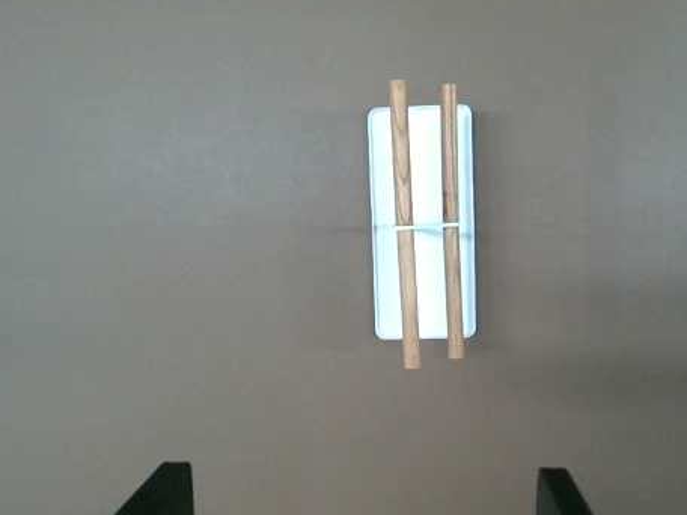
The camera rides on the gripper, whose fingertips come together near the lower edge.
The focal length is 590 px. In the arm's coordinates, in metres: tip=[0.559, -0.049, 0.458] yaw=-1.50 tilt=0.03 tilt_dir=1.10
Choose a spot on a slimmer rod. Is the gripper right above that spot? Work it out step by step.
Slimmer rod: pixel (451, 214)
Spot straight below the gripper: (402, 326)
Gap right in the image ≈ 0.044 m
Gap up in the image ≈ 0.094 m
Image right, in the arm's axes = (cos(yaw), sin(yaw)) = (cos(-1.50), sin(-1.50)) = (0.071, -0.997)
Image up, in the arm's axes = (-sin(yaw), cos(yaw)) = (0.997, 0.071)
Move = gap right × image right + gap up × image up = 0.044 × (0.071, -0.997) + 0.094 × (0.997, 0.071) = (0.097, -0.037) m
Target = tip + move = (0.559, -0.049) + (0.097, -0.037) = (0.656, -0.086) m
Distance to move = √(0.097² + (-0.037)²) = 0.104 m
Lined up (within 0.02 m)? 0.104 ≥ 0.02, so no
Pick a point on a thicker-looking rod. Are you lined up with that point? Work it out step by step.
Thicker-looking rod: pixel (404, 219)
Spot straight below the gripper: (402, 326)
Gap right in the image ≈ 0.003 m
Gap up in the image ≈ 0.090 m
Image right, in the arm's axes = (cos(yaw), sin(yaw)) = (cos(-1.50), sin(-1.50)) = (0.071, -0.997)
Image up, in the arm's axes = (-sin(yaw), cos(yaw)) = (0.997, 0.071)
Move = gap right × image right + gap up × image up = 0.003 × (0.071, -0.997) + 0.090 × (0.997, 0.071) = (0.090, 0.003) m
Target = tip + move = (0.559, -0.049) + (0.090, 0.003) = (0.649, -0.046) m
Distance to move = √(0.090² + 0.003²) = 0.090 m
Lined up (within 0.02 m)? 0.090 ≥ 0.02, so no
